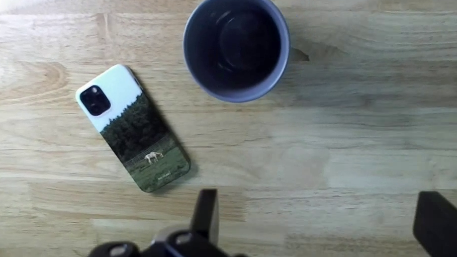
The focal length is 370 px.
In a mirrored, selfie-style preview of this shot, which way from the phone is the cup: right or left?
left
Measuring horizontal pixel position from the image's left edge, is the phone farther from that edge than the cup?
no
